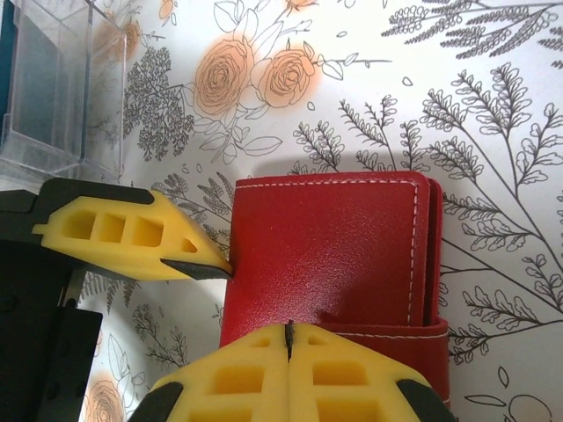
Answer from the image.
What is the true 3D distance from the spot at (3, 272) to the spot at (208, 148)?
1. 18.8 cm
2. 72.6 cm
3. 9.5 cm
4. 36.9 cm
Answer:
3.
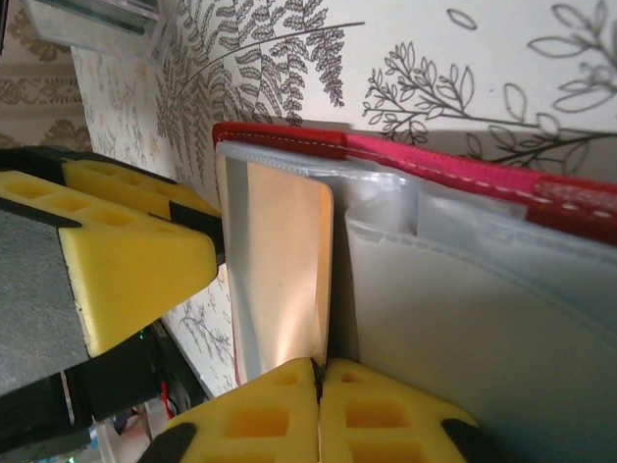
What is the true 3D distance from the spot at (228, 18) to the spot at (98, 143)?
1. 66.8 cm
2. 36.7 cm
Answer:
2.
